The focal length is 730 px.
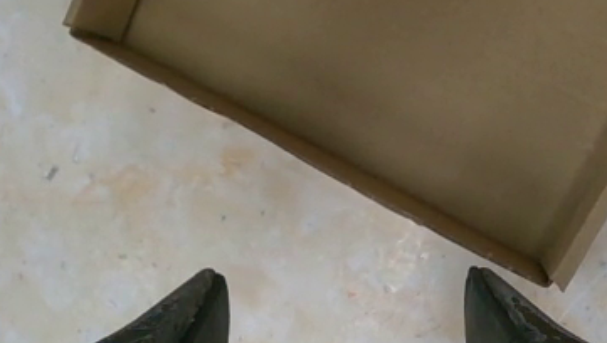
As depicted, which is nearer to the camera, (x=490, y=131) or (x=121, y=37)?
(x=490, y=131)

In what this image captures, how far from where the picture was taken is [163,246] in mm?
298

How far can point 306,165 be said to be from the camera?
277mm

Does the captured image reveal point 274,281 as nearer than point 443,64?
No

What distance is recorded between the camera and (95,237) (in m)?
0.309

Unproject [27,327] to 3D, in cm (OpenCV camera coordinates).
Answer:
(-11.7, 6.7, 31.9)

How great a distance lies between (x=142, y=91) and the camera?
0.302 meters

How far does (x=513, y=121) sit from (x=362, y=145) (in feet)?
0.182

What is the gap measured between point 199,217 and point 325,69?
7.7cm

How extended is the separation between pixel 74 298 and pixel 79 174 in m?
0.052

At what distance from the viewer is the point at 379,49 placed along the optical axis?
268mm

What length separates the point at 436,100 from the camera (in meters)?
0.260

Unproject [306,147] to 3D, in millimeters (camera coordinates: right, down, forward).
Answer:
(2, -9, 270)

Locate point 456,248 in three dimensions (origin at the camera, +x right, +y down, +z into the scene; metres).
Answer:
(0.055, 0.027, 0.257)

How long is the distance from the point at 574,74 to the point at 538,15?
0.95 inches

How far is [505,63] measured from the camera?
0.826ft

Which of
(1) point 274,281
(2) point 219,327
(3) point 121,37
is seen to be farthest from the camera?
(3) point 121,37

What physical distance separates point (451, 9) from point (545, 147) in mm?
60

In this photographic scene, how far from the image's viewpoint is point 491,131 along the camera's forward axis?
253 mm

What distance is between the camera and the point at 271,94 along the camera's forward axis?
11.09 inches

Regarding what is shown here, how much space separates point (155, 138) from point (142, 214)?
31 millimetres

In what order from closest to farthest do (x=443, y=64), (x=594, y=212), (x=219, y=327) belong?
1. (x=219, y=327)
2. (x=594, y=212)
3. (x=443, y=64)

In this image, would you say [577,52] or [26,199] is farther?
[26,199]
